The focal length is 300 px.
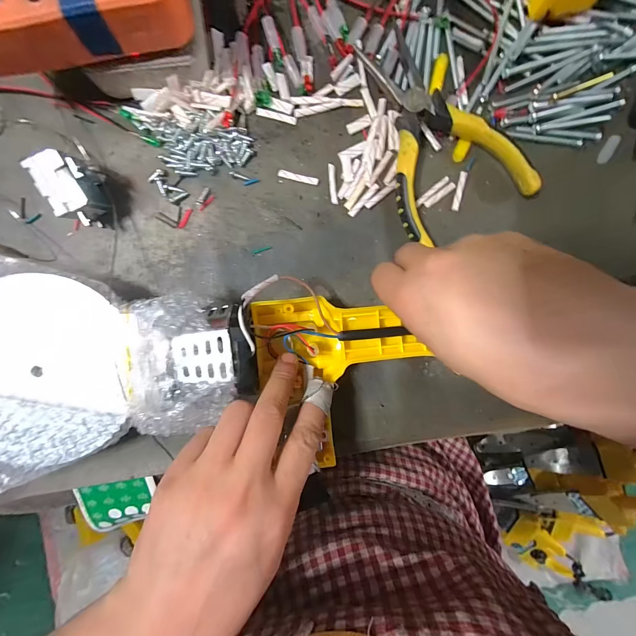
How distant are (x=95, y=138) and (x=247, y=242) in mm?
127

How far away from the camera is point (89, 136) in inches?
8.41

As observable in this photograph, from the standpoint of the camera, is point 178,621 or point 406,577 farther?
point 406,577

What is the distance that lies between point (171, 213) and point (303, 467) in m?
0.193

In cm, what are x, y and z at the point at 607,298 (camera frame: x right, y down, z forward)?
(10.2, -0.7, 10.7)

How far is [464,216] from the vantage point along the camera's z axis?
0.225 meters

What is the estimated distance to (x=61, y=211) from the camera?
191 mm

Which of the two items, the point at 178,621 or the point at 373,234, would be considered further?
the point at 373,234

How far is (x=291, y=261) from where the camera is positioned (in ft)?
0.736

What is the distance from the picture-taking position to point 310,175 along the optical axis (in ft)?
0.717

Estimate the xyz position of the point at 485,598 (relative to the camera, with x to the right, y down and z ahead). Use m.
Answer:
(0.088, 0.148, 0.160)

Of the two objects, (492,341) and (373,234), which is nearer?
(492,341)

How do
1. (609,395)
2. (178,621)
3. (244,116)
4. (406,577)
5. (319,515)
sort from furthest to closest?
1. (319,515)
2. (244,116)
3. (406,577)
4. (178,621)
5. (609,395)

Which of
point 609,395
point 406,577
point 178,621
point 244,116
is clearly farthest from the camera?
point 244,116

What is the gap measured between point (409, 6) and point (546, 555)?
1.400m

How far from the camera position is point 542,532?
94.0cm

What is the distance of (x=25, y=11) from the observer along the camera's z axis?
0.490 ft

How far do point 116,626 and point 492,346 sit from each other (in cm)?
20.1

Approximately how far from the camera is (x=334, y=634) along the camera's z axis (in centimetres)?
14.8

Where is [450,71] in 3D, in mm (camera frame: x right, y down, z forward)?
(95, -177, 217)

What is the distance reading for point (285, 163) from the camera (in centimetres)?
21.9

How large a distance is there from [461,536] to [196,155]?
353 millimetres

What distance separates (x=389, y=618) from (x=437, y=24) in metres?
0.368
